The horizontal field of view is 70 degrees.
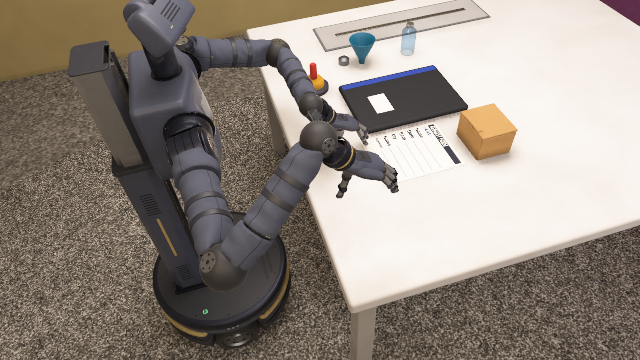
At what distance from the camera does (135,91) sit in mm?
1132

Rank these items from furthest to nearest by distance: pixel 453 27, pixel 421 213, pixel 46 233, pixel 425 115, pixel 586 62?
pixel 46 233 > pixel 453 27 > pixel 586 62 > pixel 425 115 > pixel 421 213

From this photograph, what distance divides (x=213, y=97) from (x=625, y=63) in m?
2.223

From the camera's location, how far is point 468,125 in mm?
1468

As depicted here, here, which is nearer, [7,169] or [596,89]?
[596,89]

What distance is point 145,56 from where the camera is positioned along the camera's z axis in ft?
4.054

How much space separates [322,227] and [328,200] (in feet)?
0.331

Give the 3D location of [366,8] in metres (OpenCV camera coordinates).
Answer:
(0.219, -0.808, 2.170)

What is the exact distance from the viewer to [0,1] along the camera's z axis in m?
2.862

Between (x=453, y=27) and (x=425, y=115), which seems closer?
(x=425, y=115)

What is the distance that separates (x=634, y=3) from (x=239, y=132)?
2493mm

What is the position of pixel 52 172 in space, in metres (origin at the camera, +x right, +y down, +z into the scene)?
(-1.502, -0.042, 2.586)

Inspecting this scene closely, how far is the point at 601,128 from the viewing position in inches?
60.99

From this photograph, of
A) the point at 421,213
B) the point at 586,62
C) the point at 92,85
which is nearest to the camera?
the point at 92,85

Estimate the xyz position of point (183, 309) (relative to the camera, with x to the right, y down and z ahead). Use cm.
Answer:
(-50.4, 47.8, 170.0)

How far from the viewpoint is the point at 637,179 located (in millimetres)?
1393

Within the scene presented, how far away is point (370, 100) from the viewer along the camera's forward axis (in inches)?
65.57

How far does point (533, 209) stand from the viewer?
133.6cm

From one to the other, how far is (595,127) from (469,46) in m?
0.607

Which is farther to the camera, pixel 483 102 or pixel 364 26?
pixel 364 26

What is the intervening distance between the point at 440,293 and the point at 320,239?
59.5cm

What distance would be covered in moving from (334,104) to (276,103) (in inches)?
8.56

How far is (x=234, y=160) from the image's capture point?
2.581 metres
